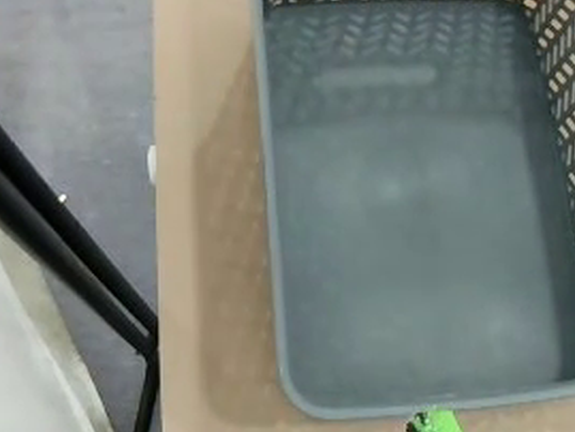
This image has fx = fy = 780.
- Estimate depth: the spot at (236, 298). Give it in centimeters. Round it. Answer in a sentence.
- The spot at (236, 298) sits about 48cm away.
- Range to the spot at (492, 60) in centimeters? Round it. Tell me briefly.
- Looks like 53cm.
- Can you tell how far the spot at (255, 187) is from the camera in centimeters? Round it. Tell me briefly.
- 50cm, roughly.
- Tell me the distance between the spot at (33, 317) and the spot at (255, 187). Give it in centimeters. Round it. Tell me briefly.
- roughly 89cm
